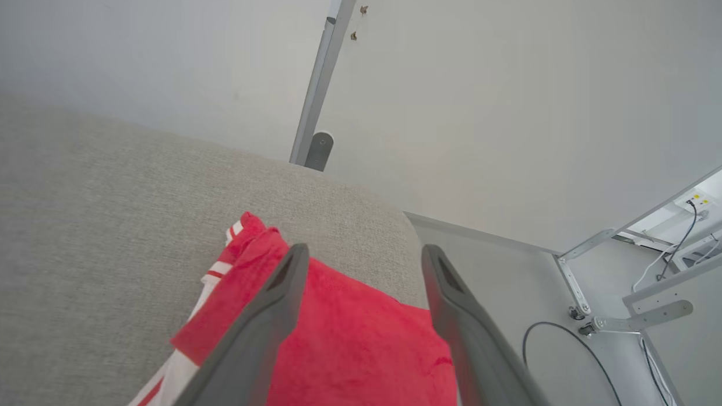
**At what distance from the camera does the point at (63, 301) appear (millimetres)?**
164

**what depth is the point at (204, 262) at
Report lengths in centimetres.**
21.7

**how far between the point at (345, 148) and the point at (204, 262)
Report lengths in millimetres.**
425

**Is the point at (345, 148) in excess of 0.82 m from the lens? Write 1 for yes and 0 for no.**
0

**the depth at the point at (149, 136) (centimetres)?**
29.8

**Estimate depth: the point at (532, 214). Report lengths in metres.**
0.774

